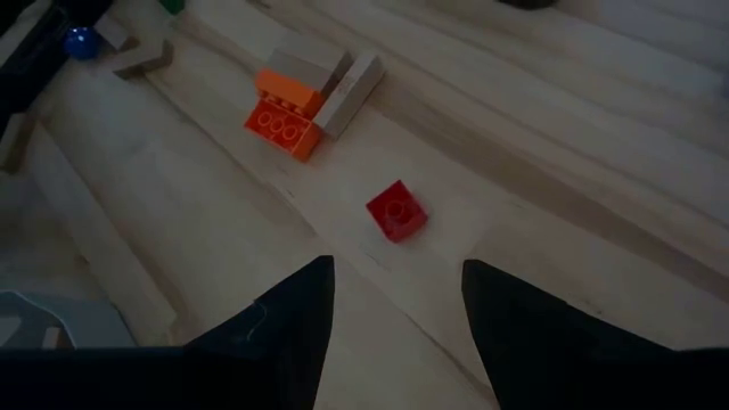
Robot, how far are your fingertips from the orange brick at [277, 85]?
(1) 7.4cm
(2) 13.9cm
(3) 3.9cm
(4) 26.1cm
-> (4)
Robot, how far are your fingertips from the red block at [399, 214]?
(1) 9.7cm
(2) 6.1cm
(3) 15.5cm
(4) 24.7cm
-> (3)
